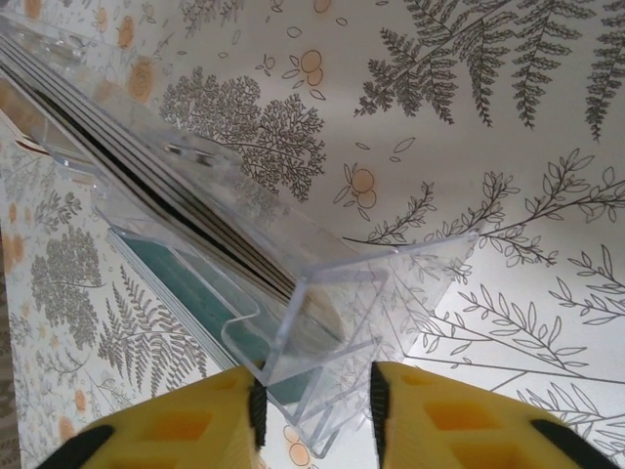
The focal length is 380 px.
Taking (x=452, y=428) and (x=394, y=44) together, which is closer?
(x=452, y=428)

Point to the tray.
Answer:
(331,293)

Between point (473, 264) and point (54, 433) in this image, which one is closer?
point (473, 264)

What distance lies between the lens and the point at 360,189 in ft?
0.519

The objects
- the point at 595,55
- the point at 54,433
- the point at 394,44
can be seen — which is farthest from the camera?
the point at 54,433

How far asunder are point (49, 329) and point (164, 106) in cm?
27.5

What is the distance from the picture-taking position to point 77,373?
0.337 m

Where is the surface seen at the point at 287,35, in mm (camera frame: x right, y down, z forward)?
(-13, -92, 175)

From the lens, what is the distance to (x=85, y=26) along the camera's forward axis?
0.951ft

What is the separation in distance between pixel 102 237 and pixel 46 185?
0.115m

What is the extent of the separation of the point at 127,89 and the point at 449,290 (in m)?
0.246

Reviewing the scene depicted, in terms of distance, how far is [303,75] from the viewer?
0.172m

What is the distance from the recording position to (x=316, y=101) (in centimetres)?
16.8

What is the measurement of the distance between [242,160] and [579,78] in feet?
0.474

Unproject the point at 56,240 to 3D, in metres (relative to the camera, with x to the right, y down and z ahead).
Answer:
(-0.238, 0.006, 0.347)

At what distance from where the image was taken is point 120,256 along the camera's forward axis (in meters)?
0.278

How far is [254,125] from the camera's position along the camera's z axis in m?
0.191

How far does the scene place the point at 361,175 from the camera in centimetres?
15.7
